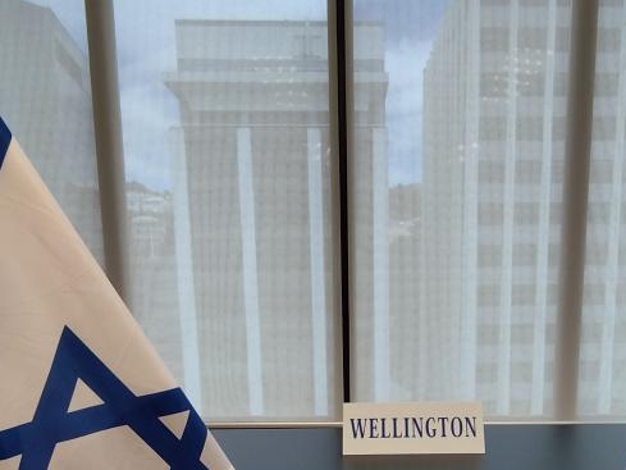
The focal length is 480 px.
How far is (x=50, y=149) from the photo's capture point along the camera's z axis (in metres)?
1.89

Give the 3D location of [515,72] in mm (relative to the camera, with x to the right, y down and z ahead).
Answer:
(725, -565, 1689)

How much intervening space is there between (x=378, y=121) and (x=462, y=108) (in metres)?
0.30

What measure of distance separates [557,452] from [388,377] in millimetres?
742

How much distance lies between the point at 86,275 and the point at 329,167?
120 centimetres

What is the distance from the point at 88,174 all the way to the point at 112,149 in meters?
0.13

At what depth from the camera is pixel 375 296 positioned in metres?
1.78

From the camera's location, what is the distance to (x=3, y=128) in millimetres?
713

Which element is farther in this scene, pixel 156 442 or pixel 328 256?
pixel 328 256

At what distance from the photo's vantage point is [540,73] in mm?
1680

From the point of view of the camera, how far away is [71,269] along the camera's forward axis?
0.69m

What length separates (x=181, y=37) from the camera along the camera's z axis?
1.84 metres

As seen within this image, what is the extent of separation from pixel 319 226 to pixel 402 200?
1.06 ft

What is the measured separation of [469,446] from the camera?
1.11m

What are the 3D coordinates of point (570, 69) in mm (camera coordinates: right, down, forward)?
(919, -577, 1667)

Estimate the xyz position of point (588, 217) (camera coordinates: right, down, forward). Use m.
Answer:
(1.02, -0.06, 1.67)

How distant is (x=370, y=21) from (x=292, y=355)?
1.24m

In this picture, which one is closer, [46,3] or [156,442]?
[156,442]

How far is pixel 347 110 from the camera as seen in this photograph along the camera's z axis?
1.76 meters

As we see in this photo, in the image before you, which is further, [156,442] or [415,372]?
[415,372]

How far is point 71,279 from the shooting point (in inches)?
27.1
